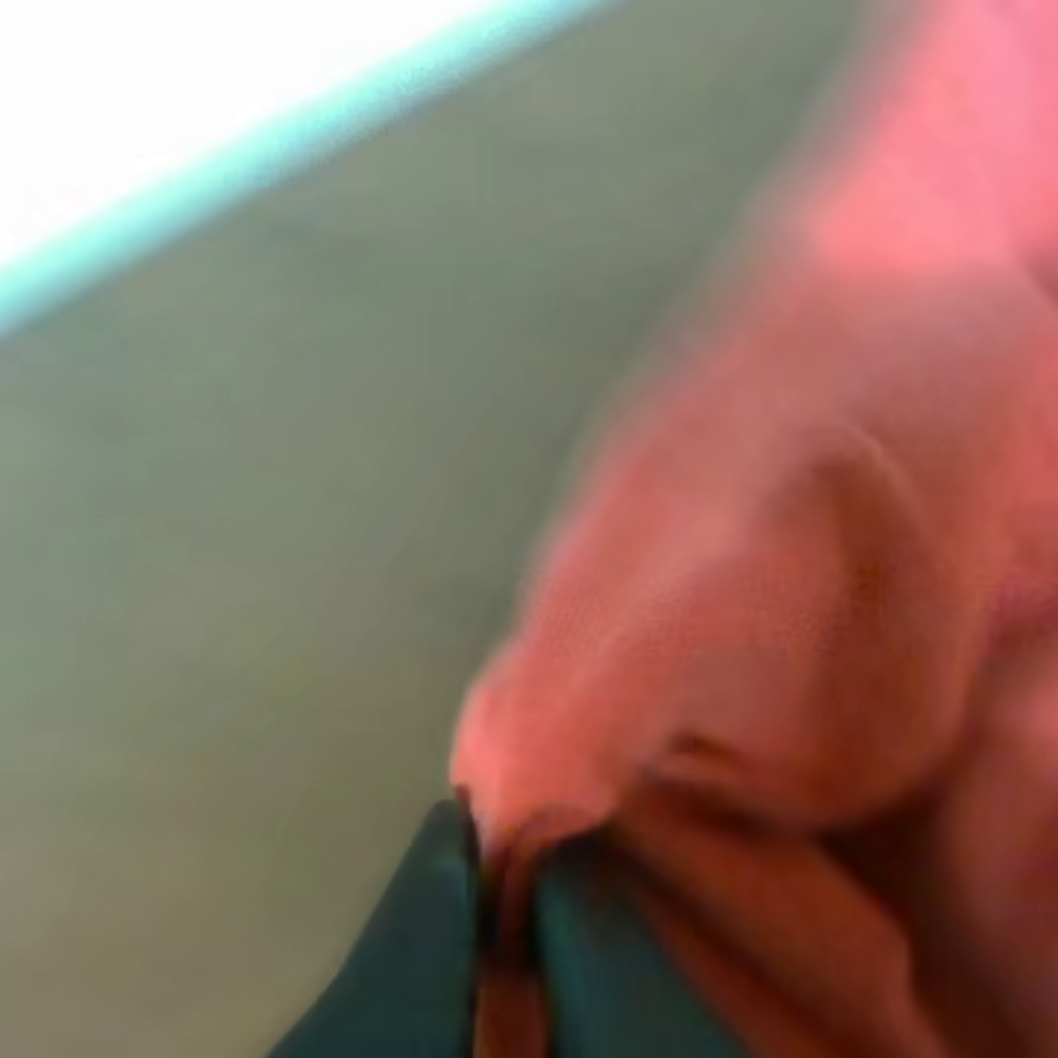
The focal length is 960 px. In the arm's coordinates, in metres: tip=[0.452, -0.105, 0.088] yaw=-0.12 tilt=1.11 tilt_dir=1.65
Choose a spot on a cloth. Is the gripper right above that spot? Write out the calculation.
Cloth: pixel (965, 674)
Spot straight below the gripper: (704, 1036)
Offset right in the image ≈ 0.058 m
Offset up in the image ≈ 0.053 m
Image right, in the arm's axes = (cos(yaw), sin(yaw)) = (cos(-0.12), sin(-0.12)) = (0.993, -0.120)
Image up, in the arm's axes = (-sin(yaw), cos(yaw)) = (0.120, 0.993)
Move = offset right × image right + offset up × image up = 0.058 × (0.993, -0.120) + 0.053 × (0.120, 0.993) = (0.064, 0.046) m
Goal = tip + move = (0.452, -0.105) + (0.064, 0.046) = (0.516, -0.059) m
Length of the move = √(0.064² + 0.046²) = 0.079 m
Lined up (within 0.02 m)? 0.079 ≥ 0.02, so no
